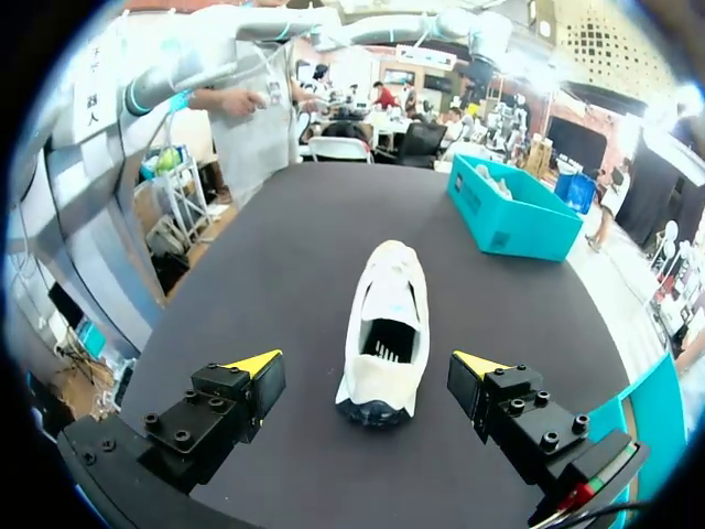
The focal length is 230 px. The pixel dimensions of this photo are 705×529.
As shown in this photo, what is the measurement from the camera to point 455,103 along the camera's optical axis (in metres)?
3.905

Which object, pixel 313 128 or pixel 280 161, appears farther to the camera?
pixel 313 128

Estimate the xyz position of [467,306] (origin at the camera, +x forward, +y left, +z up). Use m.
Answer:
(0.372, -0.173, -0.062)

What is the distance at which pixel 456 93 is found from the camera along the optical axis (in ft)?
12.265

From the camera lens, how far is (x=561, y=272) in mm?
457

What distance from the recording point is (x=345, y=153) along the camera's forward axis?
1397 mm

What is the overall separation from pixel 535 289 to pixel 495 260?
0.387 feet

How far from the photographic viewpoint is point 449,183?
715mm

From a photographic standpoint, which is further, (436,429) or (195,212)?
(195,212)

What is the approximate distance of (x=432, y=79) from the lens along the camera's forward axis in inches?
147.61

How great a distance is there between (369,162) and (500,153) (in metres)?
4.007

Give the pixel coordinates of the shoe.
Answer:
(386, 332)

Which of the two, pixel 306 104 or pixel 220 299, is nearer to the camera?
pixel 220 299

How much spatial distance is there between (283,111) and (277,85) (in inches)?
4.97

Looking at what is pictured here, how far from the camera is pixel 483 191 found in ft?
1.555

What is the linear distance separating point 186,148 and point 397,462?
8.113 ft

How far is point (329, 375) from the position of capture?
277mm

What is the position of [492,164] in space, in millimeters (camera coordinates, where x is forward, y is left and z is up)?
(670, -441, 375)
